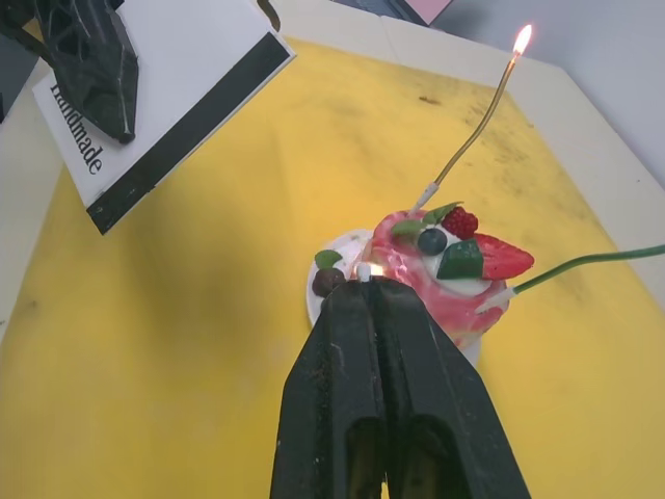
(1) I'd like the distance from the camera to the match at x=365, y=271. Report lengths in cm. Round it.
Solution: 10 cm
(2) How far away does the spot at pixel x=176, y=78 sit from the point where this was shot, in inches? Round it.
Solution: 5 in
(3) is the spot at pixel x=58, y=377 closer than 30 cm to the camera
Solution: yes
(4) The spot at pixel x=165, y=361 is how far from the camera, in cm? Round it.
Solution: 21 cm
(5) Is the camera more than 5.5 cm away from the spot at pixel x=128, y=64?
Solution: yes
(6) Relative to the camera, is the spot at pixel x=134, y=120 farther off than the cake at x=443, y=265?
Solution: no
